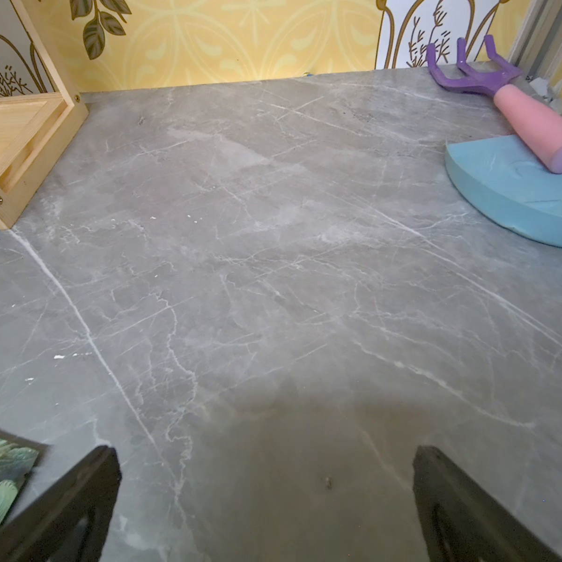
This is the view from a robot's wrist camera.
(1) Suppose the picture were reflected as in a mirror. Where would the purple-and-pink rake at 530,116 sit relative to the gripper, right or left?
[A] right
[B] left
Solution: B
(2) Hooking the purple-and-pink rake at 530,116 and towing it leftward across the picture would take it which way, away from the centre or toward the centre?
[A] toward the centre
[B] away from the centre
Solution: A
